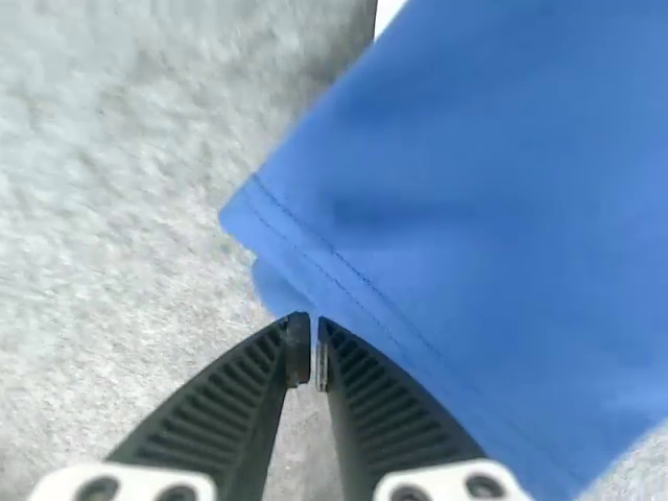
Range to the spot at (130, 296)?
229 millimetres
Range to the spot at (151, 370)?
245 millimetres
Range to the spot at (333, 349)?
119 millimetres
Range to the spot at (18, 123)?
198 millimetres
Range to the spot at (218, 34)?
181 millimetres
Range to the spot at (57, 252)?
220 millimetres
